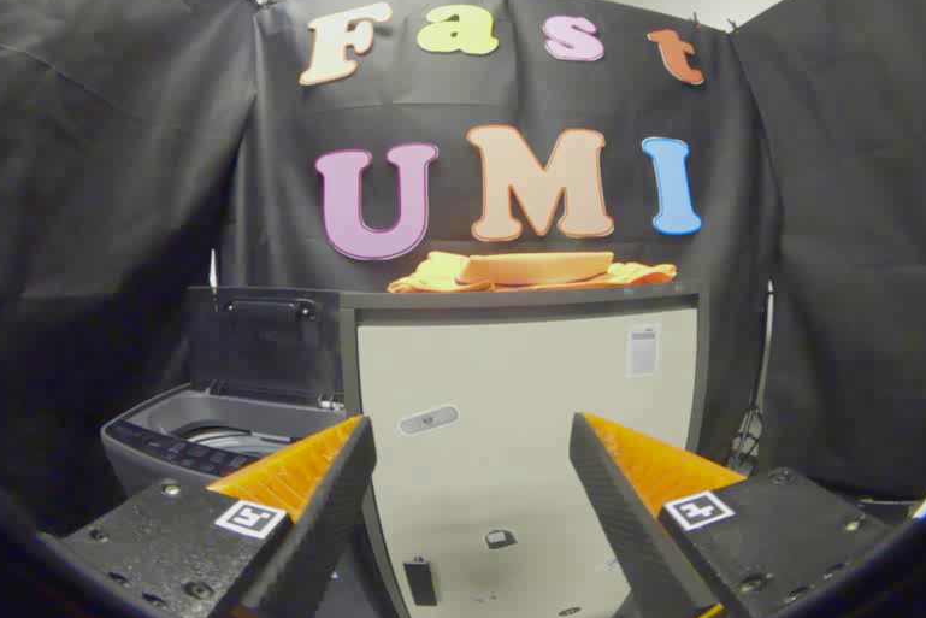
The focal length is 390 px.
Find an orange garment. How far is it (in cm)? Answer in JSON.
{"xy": [525, 272], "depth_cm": 37.2}
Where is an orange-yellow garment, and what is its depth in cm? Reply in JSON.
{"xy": [435, 278], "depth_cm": 39.5}
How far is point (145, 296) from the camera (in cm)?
55.4
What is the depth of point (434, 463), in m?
0.330
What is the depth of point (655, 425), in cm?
36.0
